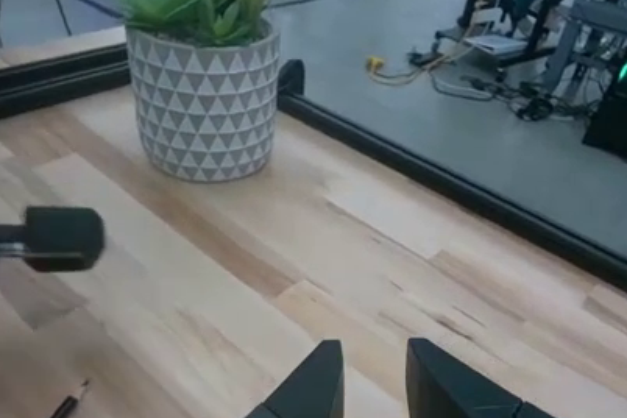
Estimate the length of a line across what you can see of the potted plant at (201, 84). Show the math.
True size: about 12.4 cm
Edge pixels: (131, 84), (275, 84)
Size in pixels = 275 - 131 = 144 px
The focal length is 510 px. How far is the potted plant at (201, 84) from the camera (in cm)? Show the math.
Distance from the camera = focal length * true size / size in pixels = 510 * 12.4 / 144 = 43.9 cm
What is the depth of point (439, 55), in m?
3.326
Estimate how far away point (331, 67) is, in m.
3.090
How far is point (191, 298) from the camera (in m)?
0.371
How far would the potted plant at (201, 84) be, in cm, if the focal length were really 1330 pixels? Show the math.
Distance from the camera = focal length * true size / size in pixels = 1330 * 12.4 / 144 = 114.5 cm
